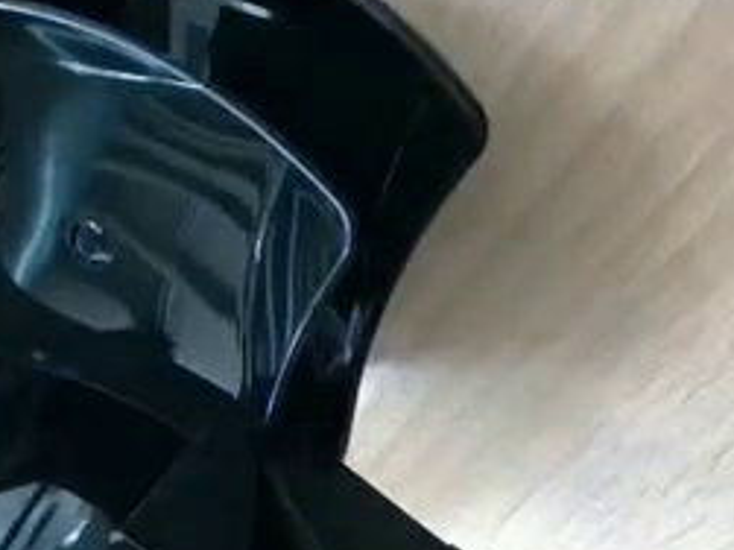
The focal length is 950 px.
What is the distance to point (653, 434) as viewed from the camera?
138 millimetres

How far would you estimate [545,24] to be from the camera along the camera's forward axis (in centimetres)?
12.8

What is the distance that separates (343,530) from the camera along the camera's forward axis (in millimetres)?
78

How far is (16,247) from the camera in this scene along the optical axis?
0.15 meters

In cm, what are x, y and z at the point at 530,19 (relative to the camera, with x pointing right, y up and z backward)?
(2.0, 3.3, -12.9)

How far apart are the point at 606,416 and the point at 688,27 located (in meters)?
0.05

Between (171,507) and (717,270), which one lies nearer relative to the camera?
(171,507)

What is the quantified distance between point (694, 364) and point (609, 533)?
0.03 metres

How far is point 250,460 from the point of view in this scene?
0.301ft

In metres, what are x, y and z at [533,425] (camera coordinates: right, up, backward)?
(0.024, -0.022, -0.147)

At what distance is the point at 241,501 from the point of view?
0.08 meters

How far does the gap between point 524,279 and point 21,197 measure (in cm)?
8.0

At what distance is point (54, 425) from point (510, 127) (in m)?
0.08

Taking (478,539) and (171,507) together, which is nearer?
(171,507)

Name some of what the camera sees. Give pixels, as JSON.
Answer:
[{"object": "plate", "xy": [57, 212]}]

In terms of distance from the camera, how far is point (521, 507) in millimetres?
153

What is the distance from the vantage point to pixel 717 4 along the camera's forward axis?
0.386ft
